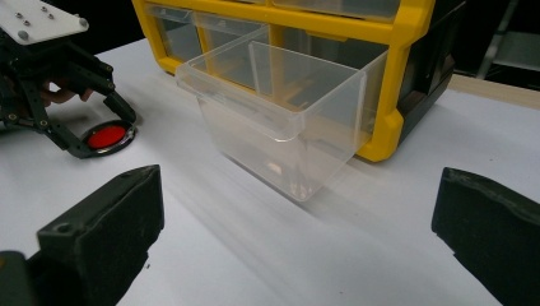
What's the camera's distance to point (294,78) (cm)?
That's 23.2 centimetres.
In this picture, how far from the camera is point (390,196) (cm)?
Somewhere near 22.6 centimetres.
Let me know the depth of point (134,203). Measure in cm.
7.2 centimetres, roughly.
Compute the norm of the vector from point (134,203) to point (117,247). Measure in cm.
Approximately 1.1 centimetres.
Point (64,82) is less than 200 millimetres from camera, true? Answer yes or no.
No.
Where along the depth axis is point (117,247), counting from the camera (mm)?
I'd estimate 66 millimetres.
